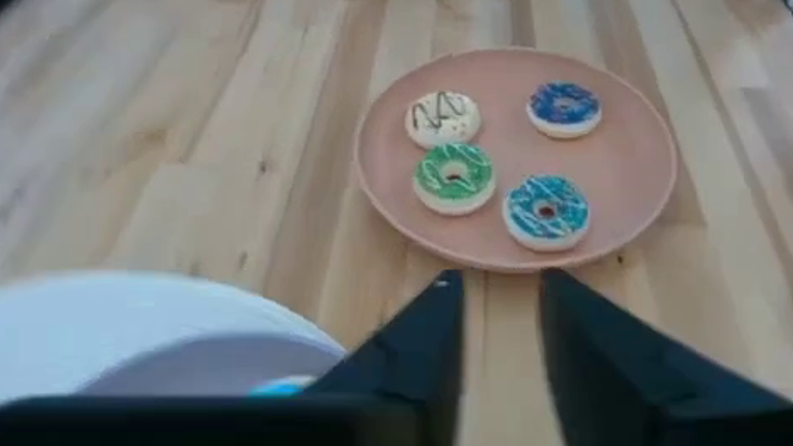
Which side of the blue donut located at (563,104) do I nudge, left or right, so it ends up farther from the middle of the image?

left

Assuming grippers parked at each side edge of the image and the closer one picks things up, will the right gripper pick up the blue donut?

yes

